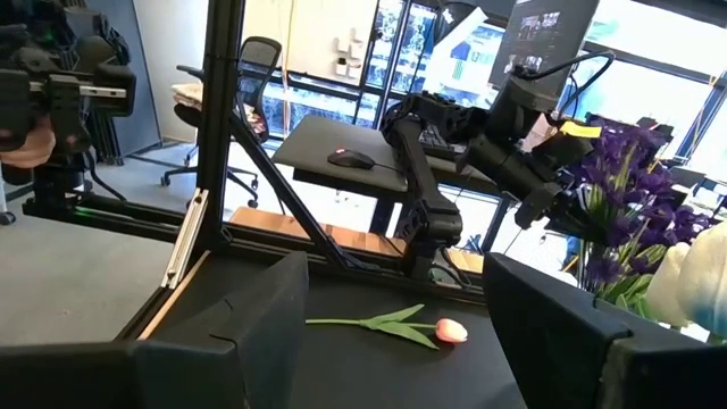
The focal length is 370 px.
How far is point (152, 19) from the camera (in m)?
2.683
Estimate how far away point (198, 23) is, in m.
2.705
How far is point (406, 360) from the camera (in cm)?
48.7
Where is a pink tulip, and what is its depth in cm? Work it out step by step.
Position in the image: (450, 330)
Opposite edges: (436, 330), (466, 330)
Span in the image = 466 - 436 = 30 px
Physical span ~ 4.6 cm
Distance from the camera = focal length * physical span / span in the image = 370 * 4.6 / 30 = 56.7 cm
